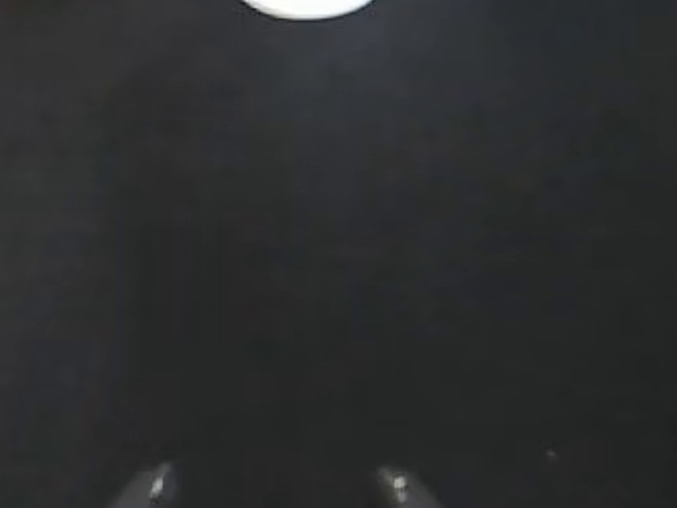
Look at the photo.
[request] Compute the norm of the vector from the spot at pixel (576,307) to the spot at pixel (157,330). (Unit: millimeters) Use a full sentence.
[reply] Taking depth into account, the spot at pixel (576,307) and the spot at pixel (157,330) are 154mm apart.
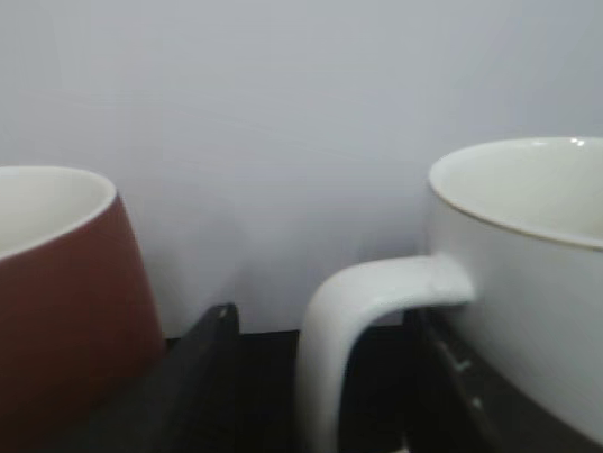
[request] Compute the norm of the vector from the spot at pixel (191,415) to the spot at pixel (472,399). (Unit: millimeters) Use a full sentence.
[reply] Taking depth into account, the spot at pixel (191,415) and the spot at pixel (472,399) are 40mm apart.
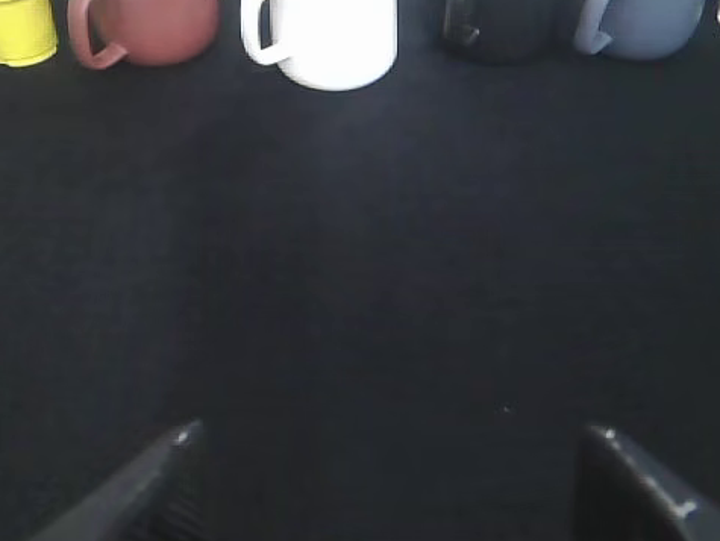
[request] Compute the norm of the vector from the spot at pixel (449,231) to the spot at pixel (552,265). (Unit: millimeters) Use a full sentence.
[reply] Taking depth into account, the spot at pixel (449,231) and the spot at pixel (552,265) are 59mm apart.
